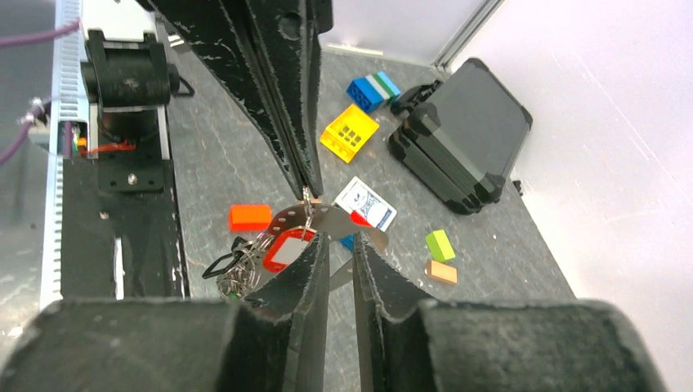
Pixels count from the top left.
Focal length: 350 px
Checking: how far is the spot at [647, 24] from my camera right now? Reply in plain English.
24.1 inches.

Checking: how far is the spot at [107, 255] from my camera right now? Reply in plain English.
15.1 inches.

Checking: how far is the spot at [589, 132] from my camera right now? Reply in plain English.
27.5 inches.

